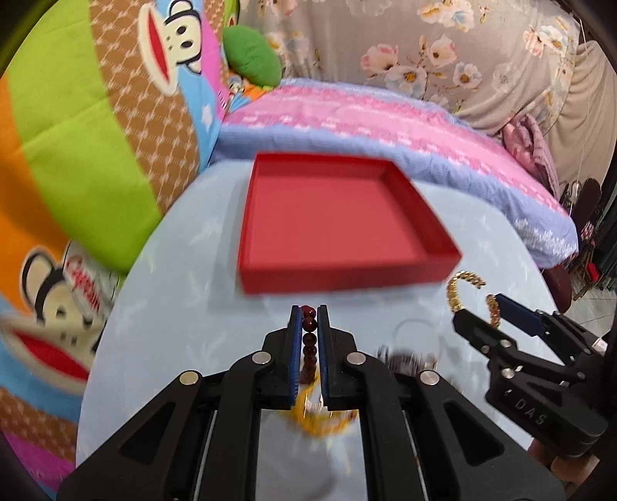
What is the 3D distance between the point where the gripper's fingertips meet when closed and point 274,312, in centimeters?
10.4

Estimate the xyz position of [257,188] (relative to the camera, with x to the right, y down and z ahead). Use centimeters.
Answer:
(-8.2, -9.8, 36.3)

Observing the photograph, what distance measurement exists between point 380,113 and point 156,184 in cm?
73.8

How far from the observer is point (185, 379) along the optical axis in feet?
0.179

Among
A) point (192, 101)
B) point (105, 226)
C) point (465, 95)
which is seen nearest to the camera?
point (105, 226)

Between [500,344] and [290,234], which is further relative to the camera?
[290,234]

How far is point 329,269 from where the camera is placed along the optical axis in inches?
8.31

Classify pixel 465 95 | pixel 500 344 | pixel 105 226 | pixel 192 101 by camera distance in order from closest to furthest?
pixel 500 344, pixel 105 226, pixel 192 101, pixel 465 95

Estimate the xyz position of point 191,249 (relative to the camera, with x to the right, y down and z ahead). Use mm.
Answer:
(-145, -2, 269)

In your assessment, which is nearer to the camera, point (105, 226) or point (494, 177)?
point (105, 226)

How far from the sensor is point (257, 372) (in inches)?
2.47

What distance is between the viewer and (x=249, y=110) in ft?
1.861

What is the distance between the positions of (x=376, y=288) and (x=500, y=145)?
1299 millimetres

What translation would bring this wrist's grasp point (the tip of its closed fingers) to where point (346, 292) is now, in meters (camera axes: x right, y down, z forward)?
(0.040, 0.010, 0.116)

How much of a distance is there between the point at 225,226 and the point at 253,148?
262 millimetres

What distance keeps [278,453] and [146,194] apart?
13.35 inches

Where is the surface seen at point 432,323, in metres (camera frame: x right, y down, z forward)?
(0.136, 0.081, 0.226)

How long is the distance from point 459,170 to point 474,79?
91.1 cm

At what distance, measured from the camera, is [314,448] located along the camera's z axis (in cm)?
14.1

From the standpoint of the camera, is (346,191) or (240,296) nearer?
(240,296)

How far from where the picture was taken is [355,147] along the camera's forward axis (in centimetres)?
46.4

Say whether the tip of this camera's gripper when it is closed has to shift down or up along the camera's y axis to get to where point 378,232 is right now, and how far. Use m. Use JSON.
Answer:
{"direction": "up", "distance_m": 0.059}

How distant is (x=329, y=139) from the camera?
0.462 m

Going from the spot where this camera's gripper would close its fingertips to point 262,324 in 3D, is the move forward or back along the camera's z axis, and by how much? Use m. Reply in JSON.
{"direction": "forward", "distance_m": 0.085}

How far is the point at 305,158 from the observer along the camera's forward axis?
375 mm

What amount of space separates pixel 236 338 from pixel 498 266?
389mm

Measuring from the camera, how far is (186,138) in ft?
1.070
